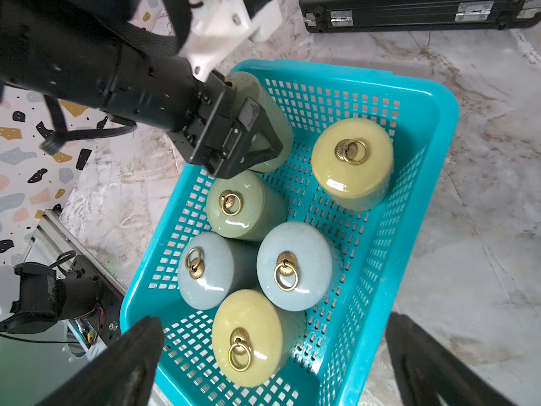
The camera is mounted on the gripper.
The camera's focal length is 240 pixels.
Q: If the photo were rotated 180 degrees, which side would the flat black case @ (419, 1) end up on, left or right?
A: left
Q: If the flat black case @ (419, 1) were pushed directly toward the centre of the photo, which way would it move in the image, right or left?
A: left
